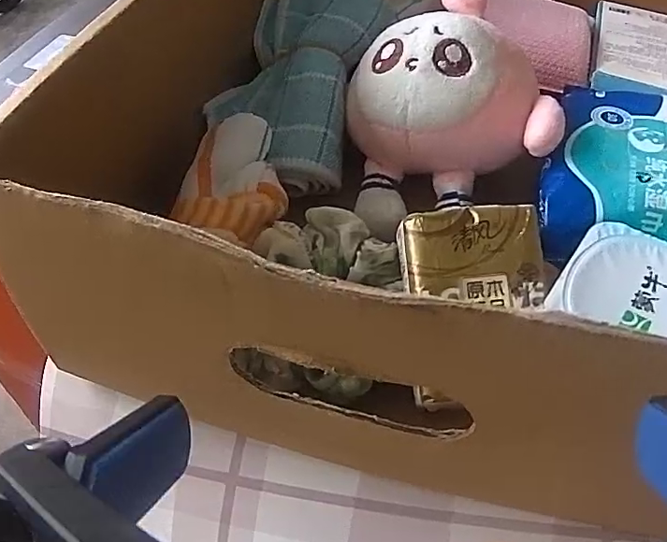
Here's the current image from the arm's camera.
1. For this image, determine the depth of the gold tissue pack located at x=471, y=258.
0.262 metres
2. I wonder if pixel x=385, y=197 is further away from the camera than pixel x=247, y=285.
yes
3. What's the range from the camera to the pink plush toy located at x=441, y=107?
0.311 metres
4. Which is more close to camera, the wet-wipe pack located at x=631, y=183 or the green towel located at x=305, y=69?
the wet-wipe pack
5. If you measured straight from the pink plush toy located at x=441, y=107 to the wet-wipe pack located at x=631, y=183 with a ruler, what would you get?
0.092 metres
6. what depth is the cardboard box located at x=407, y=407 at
0.254 metres
